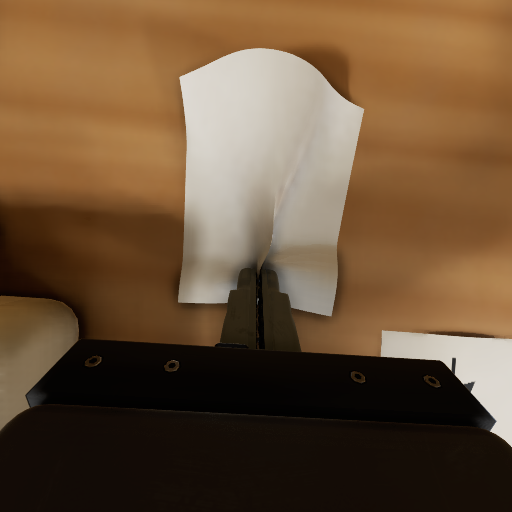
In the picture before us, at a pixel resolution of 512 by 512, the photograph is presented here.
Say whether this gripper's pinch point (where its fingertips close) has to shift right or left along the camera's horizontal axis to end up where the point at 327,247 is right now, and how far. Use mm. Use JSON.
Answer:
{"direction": "right", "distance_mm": 48}

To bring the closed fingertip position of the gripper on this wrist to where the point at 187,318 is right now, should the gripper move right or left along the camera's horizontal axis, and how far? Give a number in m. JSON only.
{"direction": "left", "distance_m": 0.048}

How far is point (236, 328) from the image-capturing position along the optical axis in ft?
0.332

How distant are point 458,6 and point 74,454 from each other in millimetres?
304

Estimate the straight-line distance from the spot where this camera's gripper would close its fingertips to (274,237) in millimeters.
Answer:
32

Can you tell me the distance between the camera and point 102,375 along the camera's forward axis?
62 mm

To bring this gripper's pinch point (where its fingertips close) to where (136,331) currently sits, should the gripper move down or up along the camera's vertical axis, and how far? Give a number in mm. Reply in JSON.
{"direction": "down", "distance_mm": 34}

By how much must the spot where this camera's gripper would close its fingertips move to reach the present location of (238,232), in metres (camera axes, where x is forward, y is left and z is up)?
(0.002, 0.013, 0.033)

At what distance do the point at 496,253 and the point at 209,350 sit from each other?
213 millimetres

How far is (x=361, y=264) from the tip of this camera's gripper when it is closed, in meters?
0.074

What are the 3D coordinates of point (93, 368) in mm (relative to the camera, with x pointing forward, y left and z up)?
(63, 42, -29)

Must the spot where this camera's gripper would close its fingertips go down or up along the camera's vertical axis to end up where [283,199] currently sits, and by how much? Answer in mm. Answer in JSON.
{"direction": "up", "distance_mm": 53}

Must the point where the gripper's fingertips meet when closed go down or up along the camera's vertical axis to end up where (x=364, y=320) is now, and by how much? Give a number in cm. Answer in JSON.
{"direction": "down", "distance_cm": 2.8}

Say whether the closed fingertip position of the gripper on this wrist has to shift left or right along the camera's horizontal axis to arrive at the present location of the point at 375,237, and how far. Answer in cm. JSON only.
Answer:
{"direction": "right", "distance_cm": 8.3}

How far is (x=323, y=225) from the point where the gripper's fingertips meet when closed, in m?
0.060

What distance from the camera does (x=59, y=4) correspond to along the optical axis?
0.546ft

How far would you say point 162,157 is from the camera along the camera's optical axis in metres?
0.168

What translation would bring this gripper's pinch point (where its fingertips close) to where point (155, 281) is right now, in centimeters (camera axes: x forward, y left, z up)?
(0.6, 7.0, 0.0)

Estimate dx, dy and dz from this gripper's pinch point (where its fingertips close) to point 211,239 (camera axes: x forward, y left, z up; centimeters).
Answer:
(0.6, 3.1, 2.9)
